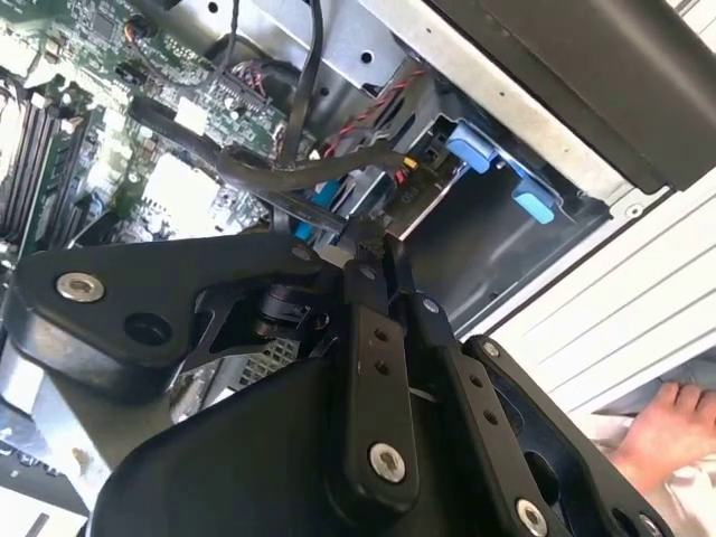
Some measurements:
The spot at column 575, row 69 lies at roughly 12.3 cm from the camera.
The spot at column 684, row 56 lies at roughly 12.3 cm from the camera.
The depth of the spot at column 145, row 81 is 28.2 cm.
Measured from the camera, the farther of the spot at column 248, row 73 and the spot at column 63, row 255 is the spot at column 248, row 73.
Measured from the camera, the spot at column 87, row 72 is 28.3 cm away.
The distance between the lens and the spot at column 505, row 520 is 6.3 cm.
